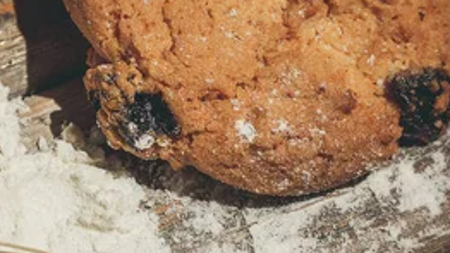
> camera to the dark raisin at pixel (423, 104) distance pls
138 millimetres.
